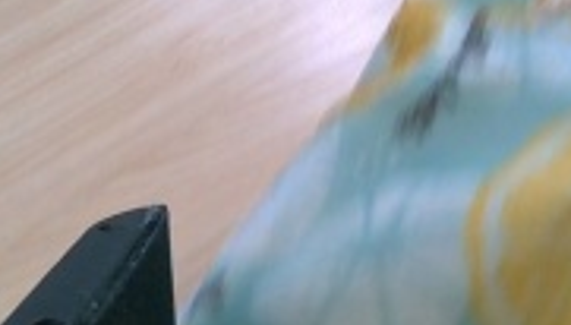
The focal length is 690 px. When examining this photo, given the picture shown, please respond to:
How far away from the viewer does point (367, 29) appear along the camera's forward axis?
364 millimetres

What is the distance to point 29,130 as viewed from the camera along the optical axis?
1.188 feet

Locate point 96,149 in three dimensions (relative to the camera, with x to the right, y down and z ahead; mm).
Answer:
(-92, -6, 341)

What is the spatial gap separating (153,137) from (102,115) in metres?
0.037

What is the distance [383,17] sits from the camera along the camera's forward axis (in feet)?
1.212

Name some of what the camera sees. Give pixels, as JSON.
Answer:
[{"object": "bag", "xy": [528, 194]}]

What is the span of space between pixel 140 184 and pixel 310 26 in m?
0.129

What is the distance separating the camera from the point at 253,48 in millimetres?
372

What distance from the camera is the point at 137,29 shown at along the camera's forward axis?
40.6 centimetres

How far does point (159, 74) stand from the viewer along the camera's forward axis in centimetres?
37.4

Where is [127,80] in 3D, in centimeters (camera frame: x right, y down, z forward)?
(-8.4, -4.3, 37.5)

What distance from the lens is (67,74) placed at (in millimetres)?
390

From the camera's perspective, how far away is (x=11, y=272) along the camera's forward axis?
298mm

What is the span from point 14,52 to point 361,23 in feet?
0.675
